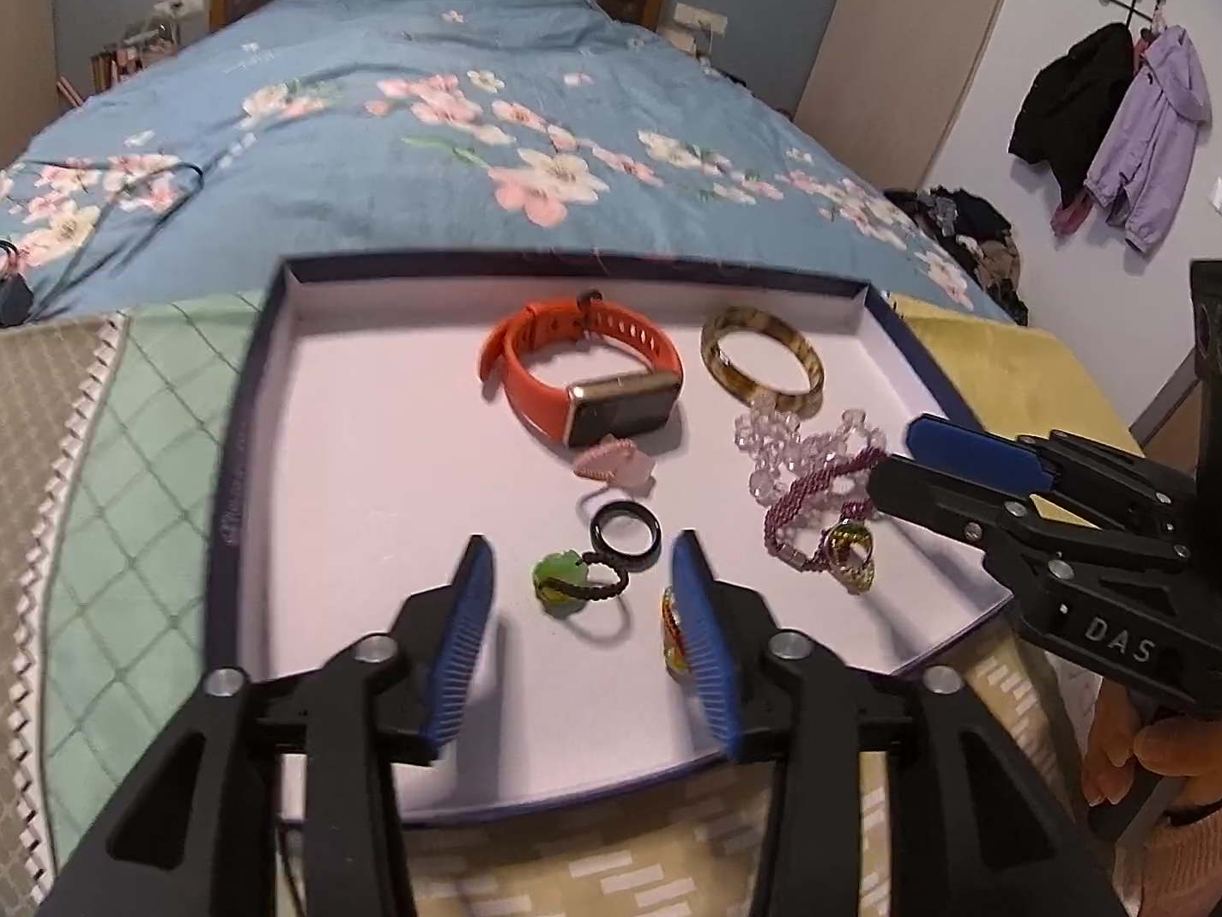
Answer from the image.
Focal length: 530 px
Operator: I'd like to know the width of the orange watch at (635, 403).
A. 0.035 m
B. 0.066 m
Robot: B.
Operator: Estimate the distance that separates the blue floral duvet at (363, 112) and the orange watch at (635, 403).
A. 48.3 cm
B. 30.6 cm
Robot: A.
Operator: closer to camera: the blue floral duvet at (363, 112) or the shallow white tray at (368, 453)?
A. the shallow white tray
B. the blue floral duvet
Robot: A.
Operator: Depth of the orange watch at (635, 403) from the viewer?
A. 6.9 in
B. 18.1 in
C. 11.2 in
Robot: A.
